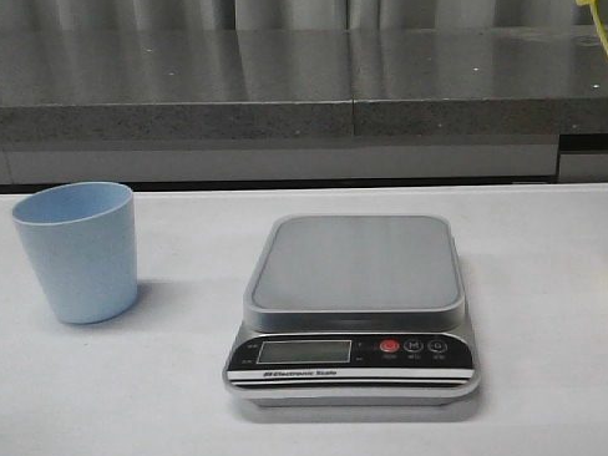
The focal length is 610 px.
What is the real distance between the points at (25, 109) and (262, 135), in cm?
24.1
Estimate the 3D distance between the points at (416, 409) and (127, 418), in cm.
16.2
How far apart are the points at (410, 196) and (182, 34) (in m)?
0.856
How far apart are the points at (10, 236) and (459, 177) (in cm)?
44.2
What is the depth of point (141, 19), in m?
1.244
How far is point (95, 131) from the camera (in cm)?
63.3
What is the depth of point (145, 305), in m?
0.450
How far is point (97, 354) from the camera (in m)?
0.397
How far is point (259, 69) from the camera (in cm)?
123.0
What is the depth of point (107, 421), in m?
0.340
